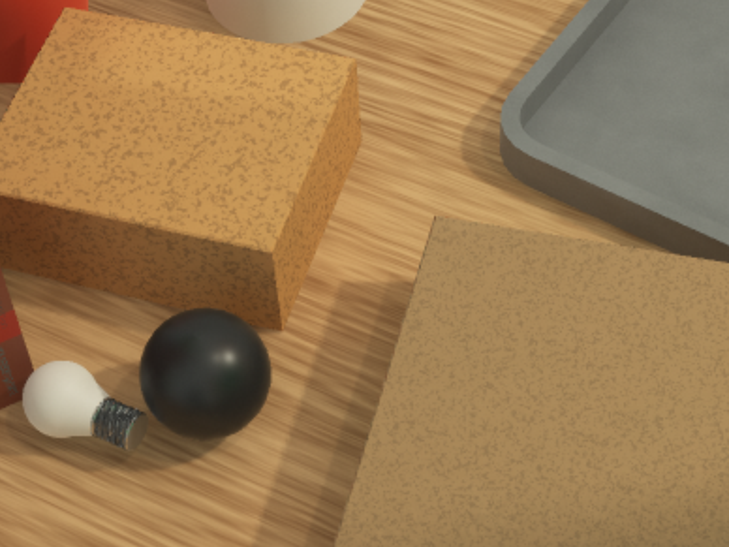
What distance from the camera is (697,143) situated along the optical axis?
66.6 centimetres

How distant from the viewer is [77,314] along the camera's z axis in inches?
25.02

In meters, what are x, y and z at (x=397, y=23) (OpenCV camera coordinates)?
(0.012, -0.096, 0.716)

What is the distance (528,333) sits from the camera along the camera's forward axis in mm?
577

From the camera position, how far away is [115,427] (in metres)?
0.584

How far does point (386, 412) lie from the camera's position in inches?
22.09

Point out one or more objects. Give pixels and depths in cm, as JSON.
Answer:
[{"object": "bulb", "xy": [79, 406], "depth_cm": 58.6}]

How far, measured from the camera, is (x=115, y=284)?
2.084 feet

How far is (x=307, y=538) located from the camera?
576 millimetres

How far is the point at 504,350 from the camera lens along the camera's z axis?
1.882 feet

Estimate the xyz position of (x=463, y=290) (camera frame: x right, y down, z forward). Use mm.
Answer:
(31, 5, 589)
